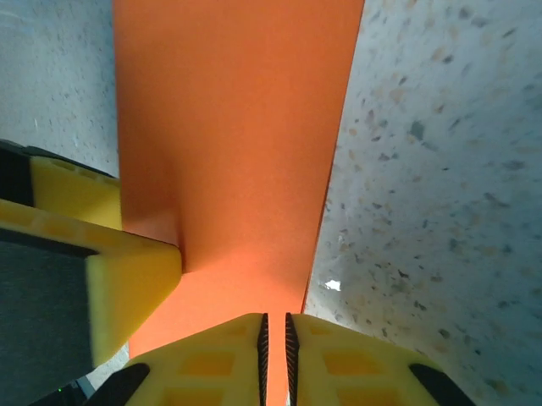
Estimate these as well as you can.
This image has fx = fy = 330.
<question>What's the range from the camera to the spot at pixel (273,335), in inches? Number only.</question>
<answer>4.6</answer>
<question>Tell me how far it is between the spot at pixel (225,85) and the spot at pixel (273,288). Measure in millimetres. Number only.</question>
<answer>68</answer>
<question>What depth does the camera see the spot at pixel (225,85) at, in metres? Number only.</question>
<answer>0.104</answer>
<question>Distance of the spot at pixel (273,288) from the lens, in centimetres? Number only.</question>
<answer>11.2</answer>
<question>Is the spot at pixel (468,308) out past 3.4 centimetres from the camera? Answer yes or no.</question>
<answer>Yes.</answer>
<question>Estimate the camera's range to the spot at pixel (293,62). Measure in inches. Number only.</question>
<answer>3.5</answer>
